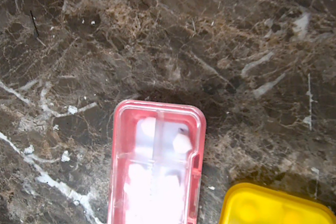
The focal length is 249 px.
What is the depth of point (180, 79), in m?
0.189
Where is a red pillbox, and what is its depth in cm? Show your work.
Location: (154, 186)
Edges: (110, 184), (199, 192)
Apparent span = √((199 - 110)² + (192 - 184)²) = 89 px
Physical span ≈ 6.7 cm
Depth = focal length · physical span / apparent span = 249 · 6.7 / 89 = 18.7 cm
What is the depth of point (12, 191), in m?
0.241
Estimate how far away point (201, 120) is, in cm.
16.7
